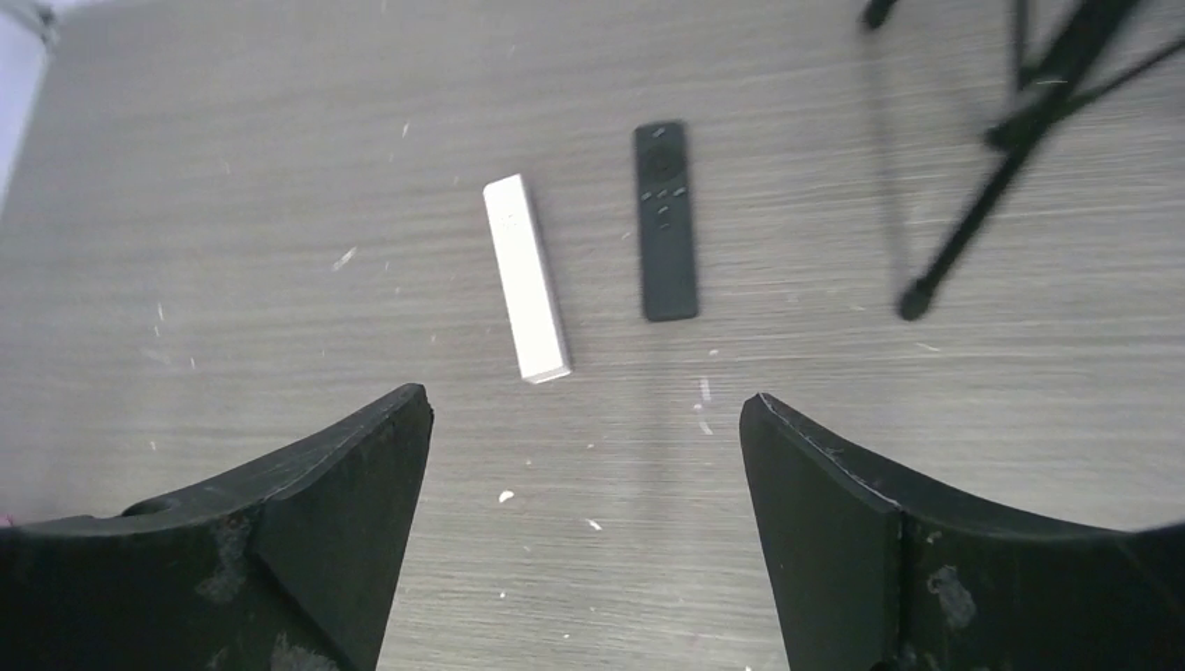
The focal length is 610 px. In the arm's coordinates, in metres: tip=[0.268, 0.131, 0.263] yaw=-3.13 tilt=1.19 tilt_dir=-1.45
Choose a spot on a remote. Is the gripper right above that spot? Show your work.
Remote: at (660, 139)
Going straight down, the gripper lands at: (695, 477)
Error right in the picture ≈ -0.014 m
Error up in the picture ≈ 0.241 m
Picture right, in the arm's axes = (cos(yaw), sin(yaw)) = (cos(-3.13), sin(-3.13)) = (-1.000, -0.012)
Picture up, in the arm's axes = (-sin(yaw), cos(yaw)) = (0.012, -1.000)
Move = error right × picture right + error up × picture up = -0.014 × (-1.000, -0.012) + 0.241 × (0.012, -1.000) = (0.017, -0.241) m
Goal = tip + move = (0.268, 0.131) + (0.017, -0.241) = (0.285, -0.110) m
Length of the move = √(0.017² + (-0.241)²) = 0.242 m
Lined up (within 0.02 m)? 0.242 ≥ 0.02, so no
